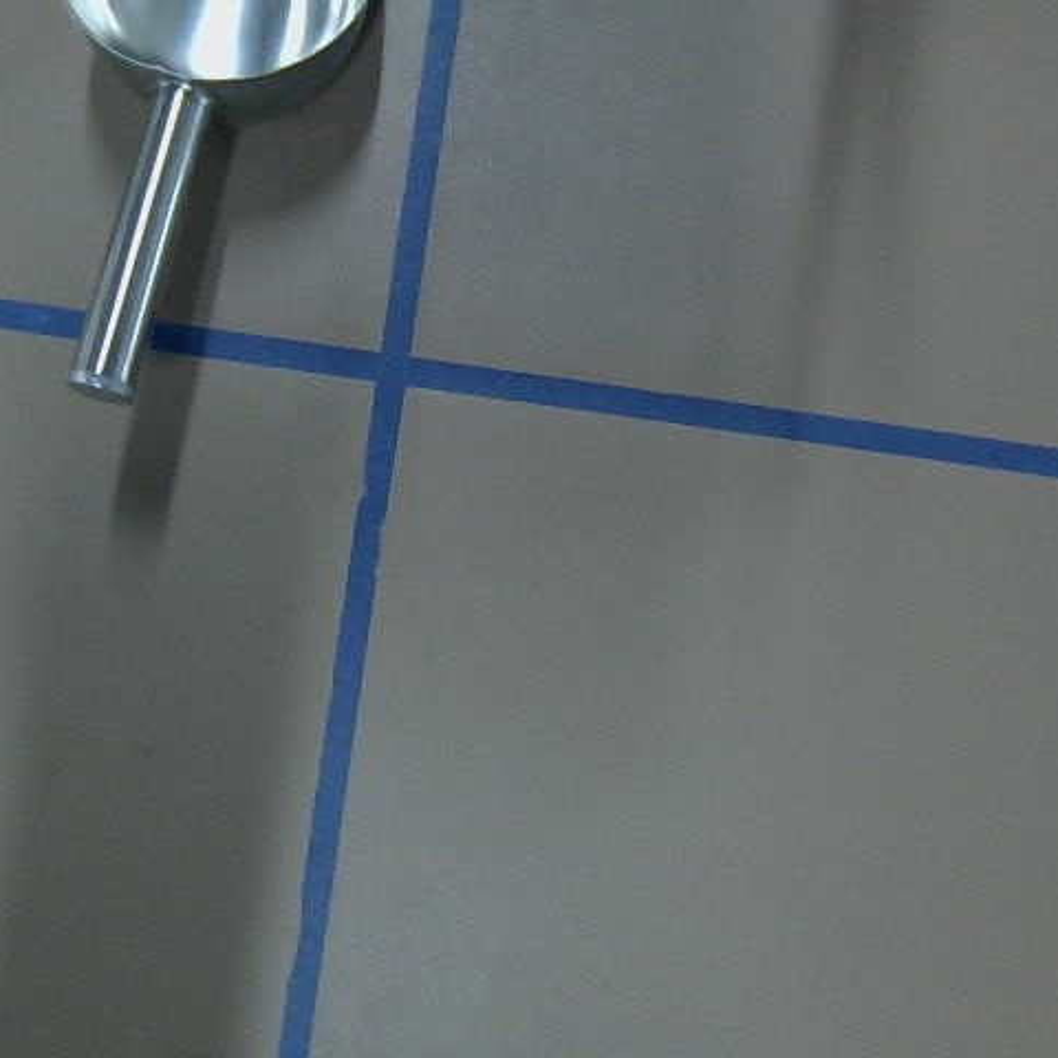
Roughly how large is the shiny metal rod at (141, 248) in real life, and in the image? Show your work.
Actual size ≈ 9.7 cm
Edge pixels: (98, 398), (189, 87)
Size in pixels = √((189 − 98)² + (398 − 87)²) = 324 px
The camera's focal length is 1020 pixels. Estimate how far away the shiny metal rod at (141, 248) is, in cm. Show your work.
Depth = focal length × actual size ÷ size in pixels = 1020 × 9.7 ÷ 324 = 30.5 cm
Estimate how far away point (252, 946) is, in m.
0.34
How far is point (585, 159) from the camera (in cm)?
34.8
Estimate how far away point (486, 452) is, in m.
0.34
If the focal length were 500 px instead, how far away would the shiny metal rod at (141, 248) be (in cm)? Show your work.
Depth = focal length × actual size ÷ size in pixels = 500 × 9.7 ÷ 324 = 15.0 cm
